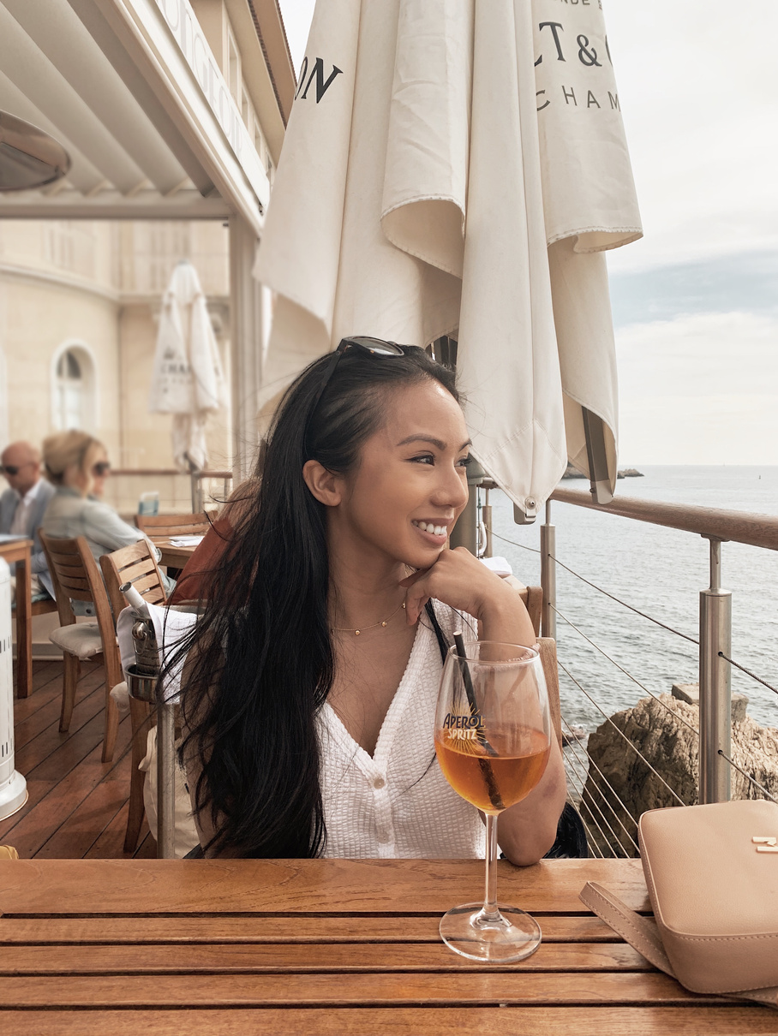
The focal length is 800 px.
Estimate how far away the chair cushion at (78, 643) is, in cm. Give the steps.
Opposite edges: (49, 639), (101, 639)
Real size ≈ 21.3 cm
Size in pixels = 101 - 49 = 52 px
Depth = focal length · real size / size in pixels = 800 · 21.3 / 52 = 327.7 cm
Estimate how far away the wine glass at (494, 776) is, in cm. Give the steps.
Opposite edges: (492, 641), (492, 961)
Real size ≈ 24.1 cm
Size in pixels = 961 - 641 = 320 px
Depth = focal length · real size / size in pixels = 800 · 24.1 / 320 = 60.2 cm
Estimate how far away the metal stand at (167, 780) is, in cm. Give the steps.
Opposite edges: (166, 703), (166, 858)
Real size ≈ 22.8 cm
Size in pixels = 858 - 703 = 155 px
Depth = focal length · real size / size in pixels = 800 · 22.8 / 155 = 117.7 cm
